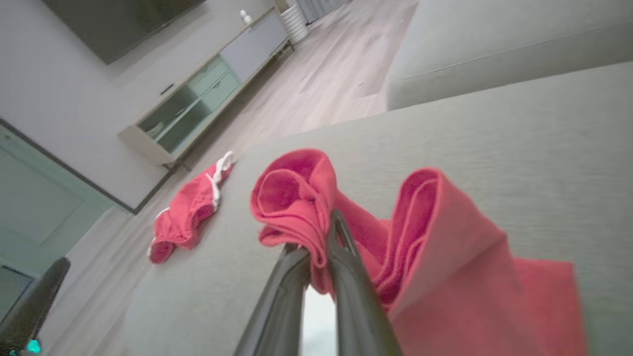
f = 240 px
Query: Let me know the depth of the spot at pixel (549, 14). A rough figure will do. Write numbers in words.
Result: thirty-eight centimetres
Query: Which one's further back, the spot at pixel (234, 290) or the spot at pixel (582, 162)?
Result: the spot at pixel (234, 290)
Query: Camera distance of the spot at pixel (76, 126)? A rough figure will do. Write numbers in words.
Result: one hundred seventy-two centimetres
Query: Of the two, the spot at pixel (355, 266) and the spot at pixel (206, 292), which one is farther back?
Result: the spot at pixel (206, 292)
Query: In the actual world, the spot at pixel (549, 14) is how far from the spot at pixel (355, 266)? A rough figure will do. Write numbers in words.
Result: fifty-nine centimetres
